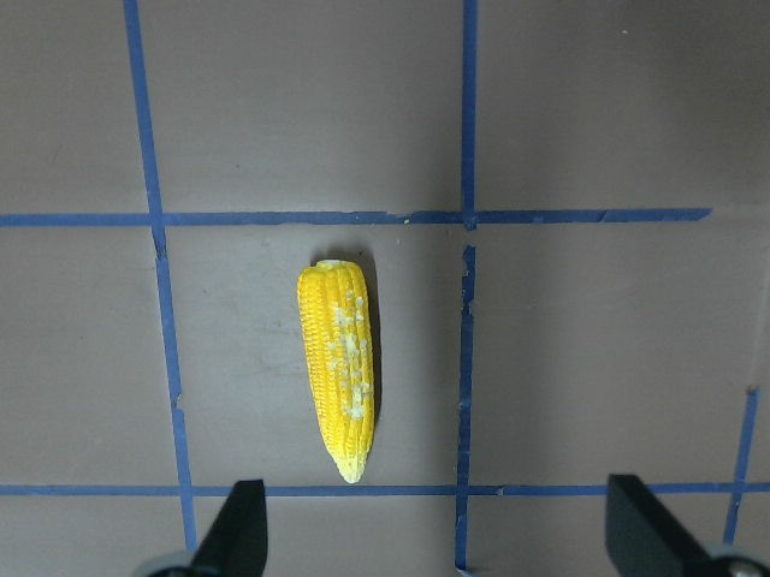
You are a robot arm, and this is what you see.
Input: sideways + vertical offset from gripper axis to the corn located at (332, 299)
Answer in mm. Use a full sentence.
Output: To line the gripper up with the corn located at (332, 299) in its own frame, it should move 54 mm left and 24 mm up.
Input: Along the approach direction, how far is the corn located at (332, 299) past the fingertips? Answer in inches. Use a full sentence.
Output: Projected onto the approach axis, the distance from the fingertips to the corn located at (332, 299) comes to 9.4 in.
